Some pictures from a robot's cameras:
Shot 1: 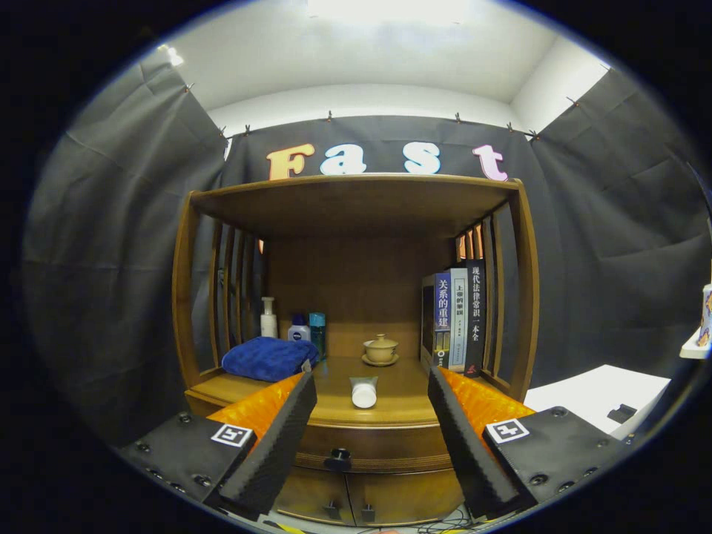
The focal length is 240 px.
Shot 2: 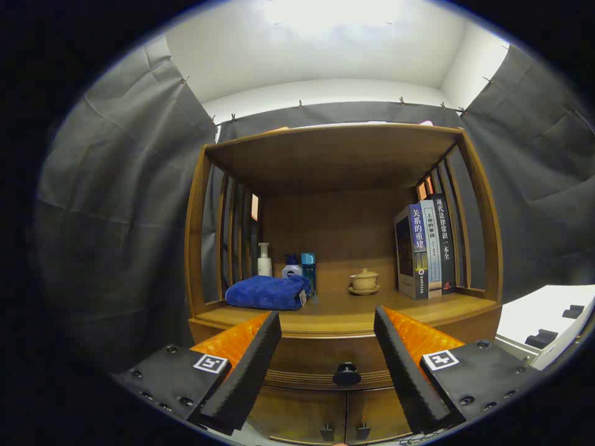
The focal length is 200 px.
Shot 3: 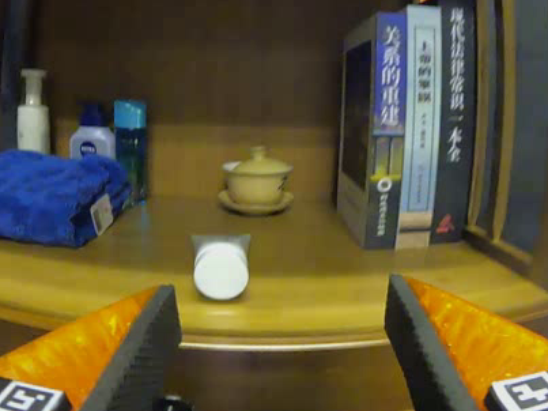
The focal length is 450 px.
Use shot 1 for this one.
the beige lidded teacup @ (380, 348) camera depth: 0.53 m
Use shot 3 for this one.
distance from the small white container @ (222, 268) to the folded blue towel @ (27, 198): 0.20 m
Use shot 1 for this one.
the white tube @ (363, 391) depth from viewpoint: 0.31 m
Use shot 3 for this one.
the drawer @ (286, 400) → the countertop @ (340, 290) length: 0.11 m
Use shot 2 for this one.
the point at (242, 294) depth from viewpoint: 0.41 m
